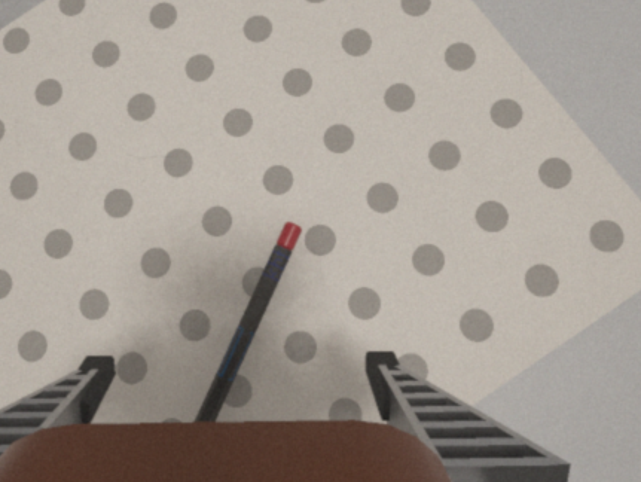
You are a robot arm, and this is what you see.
How far does the camera sit from the pencil at pixel column 249, row 323, in centimetres? Roughly is fine. The camera is 24 cm from the pencil at pixel column 249, row 323.
Work out how far the point at column 18, row 91 is from the camera's viewpoint. (in centimetres) Roughly is fine. The camera is 26 cm from the point at column 18, row 91.
Find the depth of the point at column 623, row 461. (in centimetres) Roughly is fine. It's 24 cm away.
Give me the depth of the point at column 327, row 98. (in centimetres) Roughly is fine. It's roughly 26 cm from the lens.
Can you measure the point at column 18, row 91 to the point at column 278, row 307, in centimetres? Roughly is fine. It's about 18 cm.
How far is the point at column 333, row 210 located from the pencil at pixel column 249, row 323, in centimetres? Roughly is fine. Looks like 7 cm.
